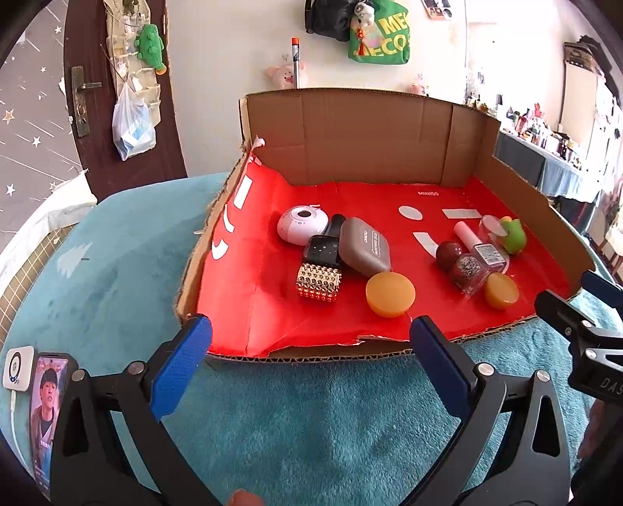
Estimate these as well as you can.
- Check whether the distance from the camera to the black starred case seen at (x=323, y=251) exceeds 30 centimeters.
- no
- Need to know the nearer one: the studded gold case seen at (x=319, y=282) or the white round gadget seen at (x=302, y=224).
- the studded gold case
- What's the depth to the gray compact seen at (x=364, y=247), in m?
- roughly 0.180 meters
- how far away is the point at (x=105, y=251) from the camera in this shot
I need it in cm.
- roughly 24.1 centimeters
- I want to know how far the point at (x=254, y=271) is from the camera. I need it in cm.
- roughly 18.8 centimeters
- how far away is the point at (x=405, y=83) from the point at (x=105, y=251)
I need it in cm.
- roughly 150.4 centimeters
